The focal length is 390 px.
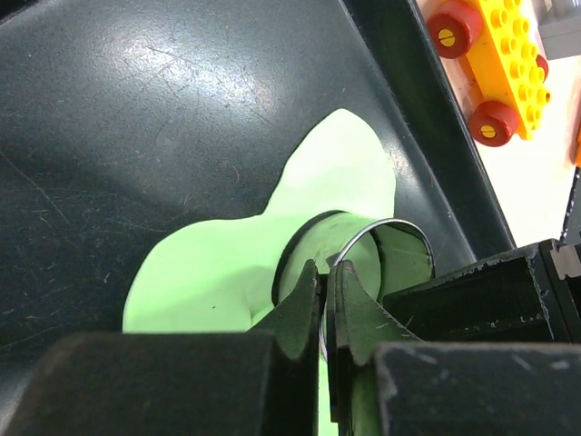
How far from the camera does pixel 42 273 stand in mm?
129

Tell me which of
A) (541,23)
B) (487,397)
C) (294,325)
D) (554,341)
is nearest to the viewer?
(487,397)

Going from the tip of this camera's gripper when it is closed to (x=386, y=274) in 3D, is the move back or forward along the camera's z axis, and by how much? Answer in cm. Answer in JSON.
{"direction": "forward", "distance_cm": 4.9}

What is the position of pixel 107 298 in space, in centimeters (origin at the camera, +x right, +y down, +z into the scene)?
(-6.1, 2.7, 13.9)

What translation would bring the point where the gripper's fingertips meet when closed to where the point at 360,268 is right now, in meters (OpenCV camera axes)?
(0.019, 0.006, 0.044)

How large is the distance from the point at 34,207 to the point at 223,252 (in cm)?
6.2

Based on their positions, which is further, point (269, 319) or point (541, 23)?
point (541, 23)

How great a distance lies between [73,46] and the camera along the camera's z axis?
0.125 meters

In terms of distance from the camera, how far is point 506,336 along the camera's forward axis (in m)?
0.137

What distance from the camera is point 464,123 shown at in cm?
19.3

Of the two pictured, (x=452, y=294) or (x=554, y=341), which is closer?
(x=554, y=341)

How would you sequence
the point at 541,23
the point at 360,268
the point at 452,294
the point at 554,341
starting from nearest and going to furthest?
the point at 554,341, the point at 452,294, the point at 360,268, the point at 541,23

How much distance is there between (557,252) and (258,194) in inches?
4.31

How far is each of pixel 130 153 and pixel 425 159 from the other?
0.501ft

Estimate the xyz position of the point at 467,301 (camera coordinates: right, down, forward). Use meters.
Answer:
(0.072, 0.034, 0.153)

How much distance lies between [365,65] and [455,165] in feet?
0.249

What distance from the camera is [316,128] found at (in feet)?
0.572

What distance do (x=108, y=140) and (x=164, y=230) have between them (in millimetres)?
35

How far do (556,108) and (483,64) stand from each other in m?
0.139

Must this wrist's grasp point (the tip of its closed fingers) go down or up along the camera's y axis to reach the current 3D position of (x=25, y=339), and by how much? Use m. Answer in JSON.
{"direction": "down", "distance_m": 0.018}

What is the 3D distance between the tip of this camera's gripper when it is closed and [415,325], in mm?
56

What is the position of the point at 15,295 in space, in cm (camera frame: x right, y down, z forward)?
(-8.2, 2.3, 12.6)

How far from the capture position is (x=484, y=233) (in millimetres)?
239

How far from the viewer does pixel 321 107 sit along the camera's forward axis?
17.5 centimetres

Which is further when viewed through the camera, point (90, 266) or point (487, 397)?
point (90, 266)

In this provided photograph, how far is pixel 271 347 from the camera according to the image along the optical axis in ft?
0.113

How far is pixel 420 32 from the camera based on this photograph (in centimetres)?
16.9
